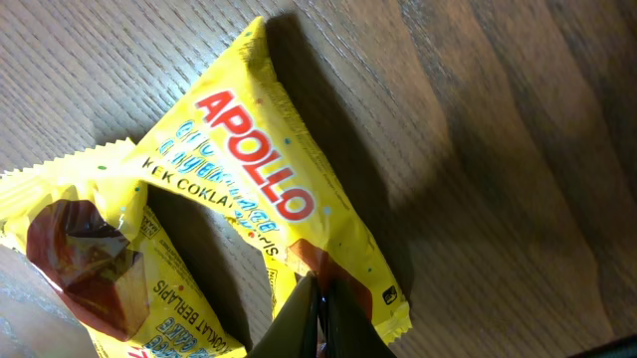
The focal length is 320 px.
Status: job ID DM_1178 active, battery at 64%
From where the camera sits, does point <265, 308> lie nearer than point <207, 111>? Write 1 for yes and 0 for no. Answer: 0
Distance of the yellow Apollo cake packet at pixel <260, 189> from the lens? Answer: Around 8.5 centimetres
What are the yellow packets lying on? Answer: The yellow packets are lying on a brown wood-grain surface.
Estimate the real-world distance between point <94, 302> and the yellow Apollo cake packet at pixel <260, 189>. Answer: Around 6.2 centimetres
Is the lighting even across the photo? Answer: No, there are bright patches on the shiny wrappers and dark shadows on the surface.
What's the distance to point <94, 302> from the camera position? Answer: Around 9.4 centimetres
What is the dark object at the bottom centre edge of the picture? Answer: Probably the gripper's tips
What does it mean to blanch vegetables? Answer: Boil briefly, then cool in ice water
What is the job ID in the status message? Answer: DM_1178
